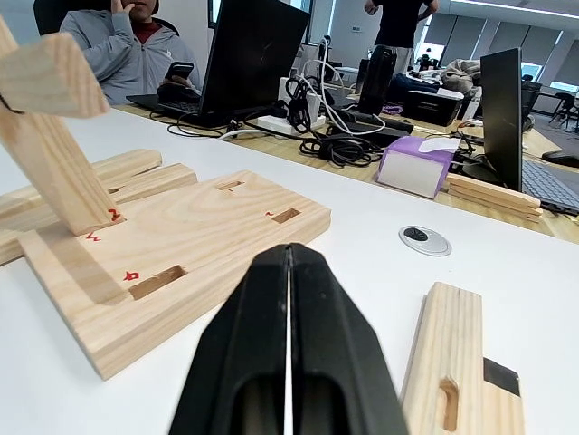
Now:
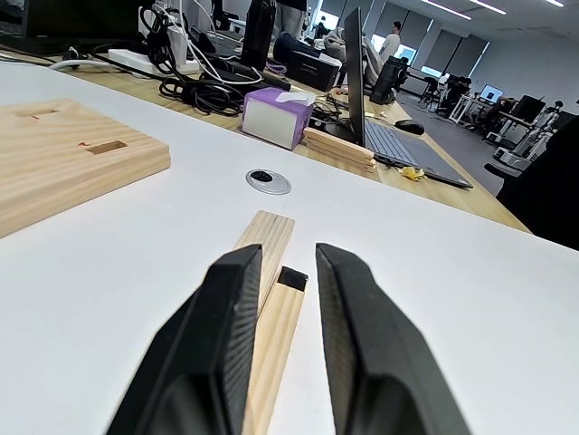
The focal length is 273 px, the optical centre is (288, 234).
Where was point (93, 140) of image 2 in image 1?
[275, 209]
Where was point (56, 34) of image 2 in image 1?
[219, 109]
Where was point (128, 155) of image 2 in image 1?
[304, 222]
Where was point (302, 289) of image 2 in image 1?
[517, 393]
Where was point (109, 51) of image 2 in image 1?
[258, 118]
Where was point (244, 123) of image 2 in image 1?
[381, 174]
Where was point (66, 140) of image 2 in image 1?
[256, 211]
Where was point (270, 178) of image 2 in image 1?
[424, 237]
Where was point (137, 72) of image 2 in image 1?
[280, 134]
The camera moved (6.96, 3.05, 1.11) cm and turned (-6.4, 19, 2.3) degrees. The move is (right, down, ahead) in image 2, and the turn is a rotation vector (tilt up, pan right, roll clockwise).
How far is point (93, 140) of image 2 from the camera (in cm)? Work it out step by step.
In image 1: (275, 209)
Lens distortion: small
Without the rotation = (275, 209) rotated by (6.4, -19, -2.3) degrees = (176, 177)
Disparity in x = 176 - 93 = 83 px
Pixels from centre = 176 - 288 = -112 px
Depth = (focal length · move right - pixels from centre · move ahead) / disparity = (273 · 6.96 - (-112) · 1.11) / 83 = (1900.08 - (-124.32)) / 83 = 2024.4 / 83 = 24.4 cm
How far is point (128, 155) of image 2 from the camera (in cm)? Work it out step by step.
In image 1: (304, 222)
Lens distortion: small
Without the rotation = (304, 222) rotated by (6.4, -19, -2.3) degrees = (210, 191)
Disparity in x = 210 - 128 = 82 px
Pixels from centre = 210 - 288 = -78 px
Depth = (focal length · move right - pixels from centre · move ahead) / disparity = (273 · 6.96 - (-78) · 1.11) / 82 = (1900.08 - (-86.58)) / 82 = 1986.66 / 82 = 24.2 cm
